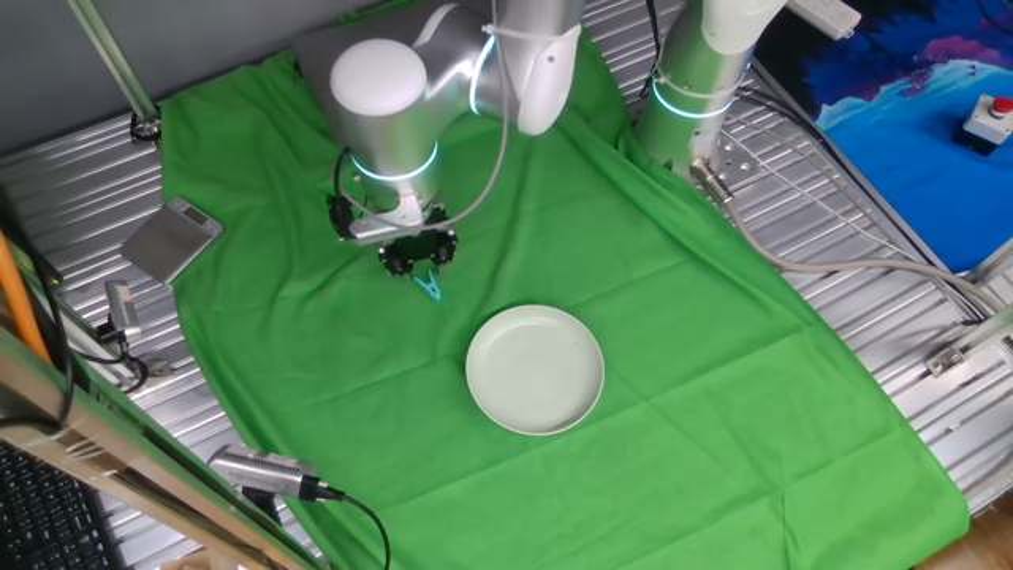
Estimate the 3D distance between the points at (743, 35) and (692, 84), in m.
0.10
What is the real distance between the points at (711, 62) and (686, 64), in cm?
3.6
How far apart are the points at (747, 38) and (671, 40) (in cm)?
10.4
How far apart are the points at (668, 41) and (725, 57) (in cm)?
8.7
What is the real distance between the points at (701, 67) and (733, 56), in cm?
4.3
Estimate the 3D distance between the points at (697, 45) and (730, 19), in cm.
6.6
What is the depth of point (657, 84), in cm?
108.5
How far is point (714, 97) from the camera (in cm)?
104.9
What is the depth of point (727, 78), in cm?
102.1
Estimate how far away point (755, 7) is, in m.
0.90
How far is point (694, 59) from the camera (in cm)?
99.3
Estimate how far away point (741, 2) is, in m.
0.89
